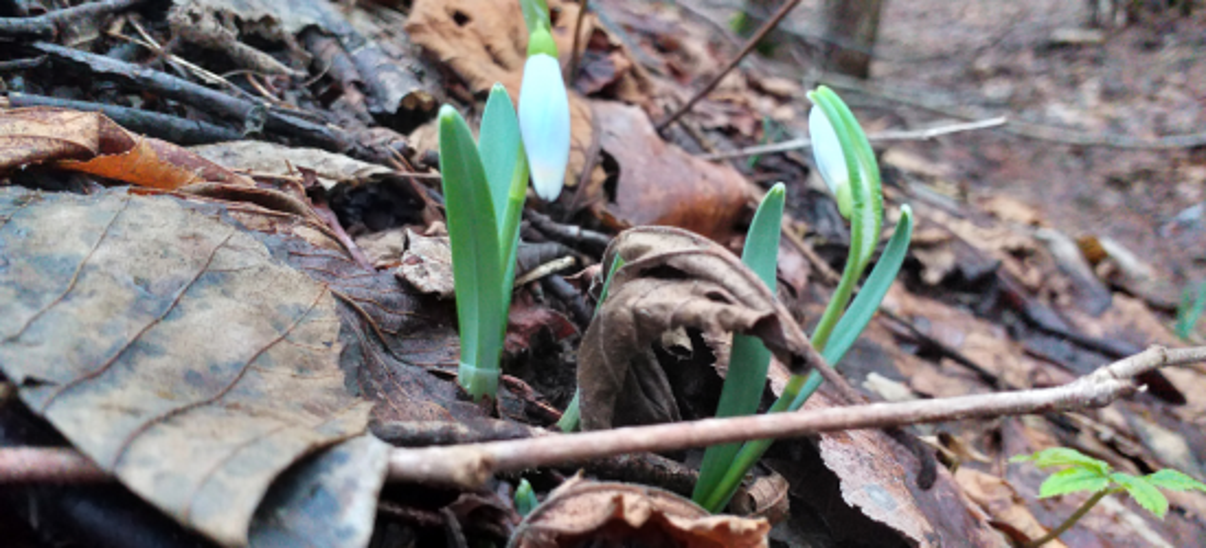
1. The curled dry leaf seen at [667, 305]: how wide? Say it as you would aloud.
five centimetres
2. What's the end-to-end length of the green leaf blade seen at [744, 345]? Say it as you would aloud.
eight centimetres
3. Is the twig seen at [194, 95]'s width bigger than 2 centimetres?
no
4. Compare the depth of the green leaf blade seen at [744, 345] and the twig seen at [194, 95]; which is closer to the camera?
the green leaf blade
